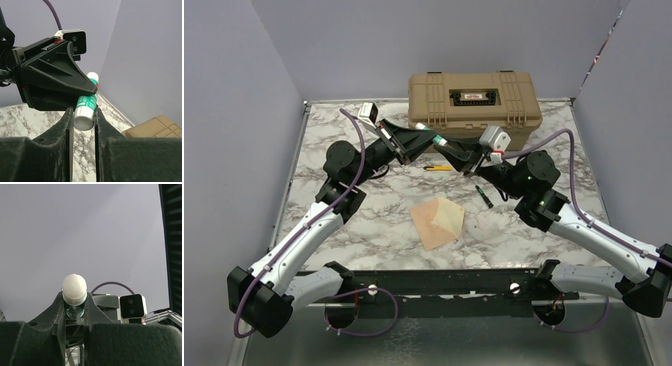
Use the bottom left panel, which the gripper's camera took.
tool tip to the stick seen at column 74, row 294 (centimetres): 5
